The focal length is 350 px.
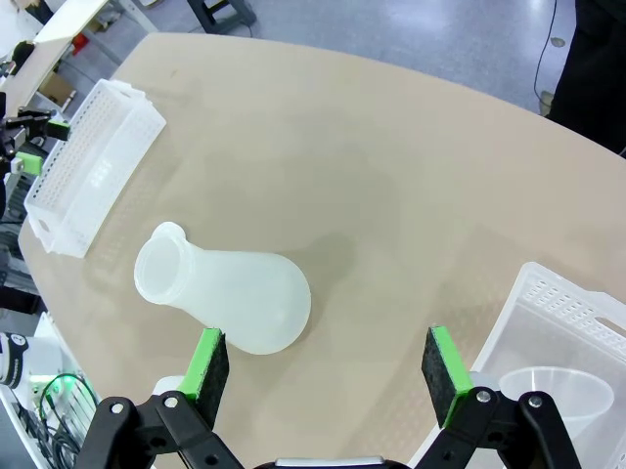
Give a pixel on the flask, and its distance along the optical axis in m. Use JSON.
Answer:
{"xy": [230, 297], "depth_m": 0.258}

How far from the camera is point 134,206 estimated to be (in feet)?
1.604

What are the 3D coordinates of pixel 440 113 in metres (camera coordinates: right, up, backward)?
(0.142, 0.143, -0.370)

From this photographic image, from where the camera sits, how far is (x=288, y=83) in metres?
0.460

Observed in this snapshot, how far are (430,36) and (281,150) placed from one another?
1402 mm

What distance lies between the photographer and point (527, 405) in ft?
0.272

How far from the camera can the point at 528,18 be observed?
4.103 ft

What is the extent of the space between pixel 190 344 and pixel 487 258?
334 mm

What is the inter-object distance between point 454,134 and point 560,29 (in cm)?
156.7

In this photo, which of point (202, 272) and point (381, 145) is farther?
point (381, 145)

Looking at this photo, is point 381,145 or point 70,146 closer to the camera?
point 381,145

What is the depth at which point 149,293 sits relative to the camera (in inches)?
8.39

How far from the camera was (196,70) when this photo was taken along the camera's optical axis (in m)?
0.545

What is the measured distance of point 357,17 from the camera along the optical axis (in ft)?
5.231

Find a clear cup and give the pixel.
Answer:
(554, 389)

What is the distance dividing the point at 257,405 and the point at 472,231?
27.8cm

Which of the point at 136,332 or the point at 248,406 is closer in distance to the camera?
the point at 248,406

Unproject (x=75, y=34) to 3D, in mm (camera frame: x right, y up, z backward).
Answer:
(-968, 828, -1025)

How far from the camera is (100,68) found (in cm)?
244.5
